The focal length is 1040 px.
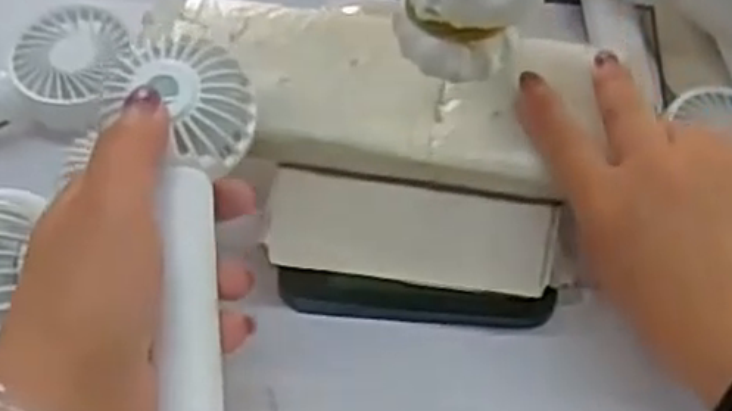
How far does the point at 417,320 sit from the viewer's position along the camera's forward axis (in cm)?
43.9

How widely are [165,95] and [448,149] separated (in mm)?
117

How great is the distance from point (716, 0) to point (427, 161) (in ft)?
0.548

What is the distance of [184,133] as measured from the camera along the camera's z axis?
378mm

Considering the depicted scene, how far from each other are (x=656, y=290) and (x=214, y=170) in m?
0.164

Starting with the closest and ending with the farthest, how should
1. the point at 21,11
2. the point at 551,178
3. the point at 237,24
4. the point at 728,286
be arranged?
1. the point at 728,286
2. the point at 551,178
3. the point at 237,24
4. the point at 21,11

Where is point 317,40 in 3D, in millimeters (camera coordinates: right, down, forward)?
(-21, -72, 455)

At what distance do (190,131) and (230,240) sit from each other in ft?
0.212

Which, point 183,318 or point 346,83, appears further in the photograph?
point 346,83

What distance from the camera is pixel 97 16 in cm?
48.4

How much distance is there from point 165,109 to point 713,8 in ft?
0.867

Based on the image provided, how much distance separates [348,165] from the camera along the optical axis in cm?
43.0

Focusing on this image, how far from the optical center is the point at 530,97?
16.80 inches

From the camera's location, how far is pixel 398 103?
0.438 metres

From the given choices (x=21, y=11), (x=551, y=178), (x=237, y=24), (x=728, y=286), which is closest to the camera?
(x=728, y=286)

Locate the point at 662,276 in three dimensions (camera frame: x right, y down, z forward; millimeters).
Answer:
(101, 24, 353)

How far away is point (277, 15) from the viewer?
1.516 ft

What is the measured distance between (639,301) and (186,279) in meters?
0.158

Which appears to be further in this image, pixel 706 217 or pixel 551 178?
pixel 551 178

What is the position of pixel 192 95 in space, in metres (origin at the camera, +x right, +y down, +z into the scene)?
(-0.062, -0.040, 0.378)

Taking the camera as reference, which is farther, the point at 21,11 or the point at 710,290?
the point at 21,11

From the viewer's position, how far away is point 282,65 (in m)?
0.445

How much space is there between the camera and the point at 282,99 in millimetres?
435
